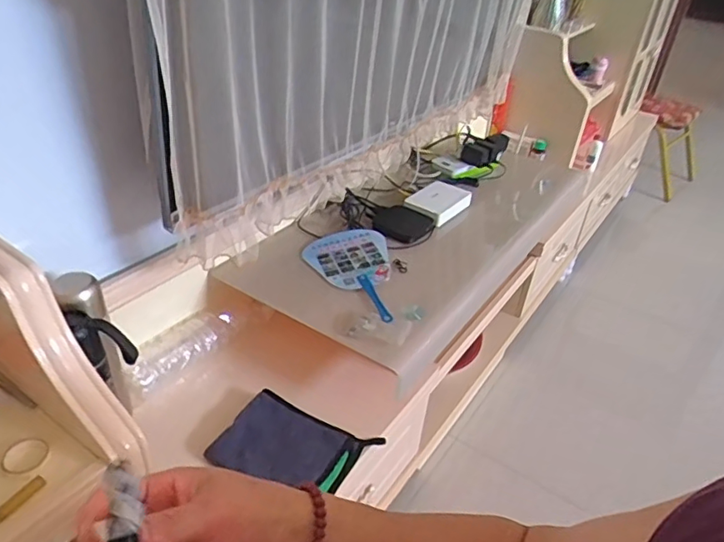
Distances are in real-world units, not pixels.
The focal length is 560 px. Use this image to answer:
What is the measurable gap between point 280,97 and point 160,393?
49.2 centimetres

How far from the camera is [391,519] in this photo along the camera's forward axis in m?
0.36

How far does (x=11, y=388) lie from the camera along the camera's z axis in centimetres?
61.2

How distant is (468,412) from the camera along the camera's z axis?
1.29 m

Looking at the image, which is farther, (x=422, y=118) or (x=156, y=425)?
(x=422, y=118)

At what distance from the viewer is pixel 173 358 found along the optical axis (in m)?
0.88

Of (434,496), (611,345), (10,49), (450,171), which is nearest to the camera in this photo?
(10,49)

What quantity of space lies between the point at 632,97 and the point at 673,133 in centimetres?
37.7

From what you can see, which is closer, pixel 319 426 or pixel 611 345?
pixel 319 426

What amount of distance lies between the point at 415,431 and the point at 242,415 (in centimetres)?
34.7

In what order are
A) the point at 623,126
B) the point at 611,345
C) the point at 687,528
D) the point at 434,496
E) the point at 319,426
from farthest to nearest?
the point at 611,345 → the point at 623,126 → the point at 434,496 → the point at 319,426 → the point at 687,528

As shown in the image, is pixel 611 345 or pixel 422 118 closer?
pixel 422 118

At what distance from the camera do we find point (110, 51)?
2.233ft

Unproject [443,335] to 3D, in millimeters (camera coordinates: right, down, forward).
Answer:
(136, 108, 935)

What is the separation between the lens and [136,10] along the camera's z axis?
1.926ft

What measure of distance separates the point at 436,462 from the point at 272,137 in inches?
30.23

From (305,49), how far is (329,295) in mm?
371

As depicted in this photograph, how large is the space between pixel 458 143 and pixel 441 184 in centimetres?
20.6

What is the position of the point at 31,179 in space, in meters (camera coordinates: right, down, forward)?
(-0.411, -0.113, 0.690)

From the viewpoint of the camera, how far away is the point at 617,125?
65.57 inches

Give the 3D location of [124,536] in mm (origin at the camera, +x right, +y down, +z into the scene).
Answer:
(-103, 116, 241)

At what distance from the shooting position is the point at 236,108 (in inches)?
27.80

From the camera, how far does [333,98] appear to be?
2.887 ft
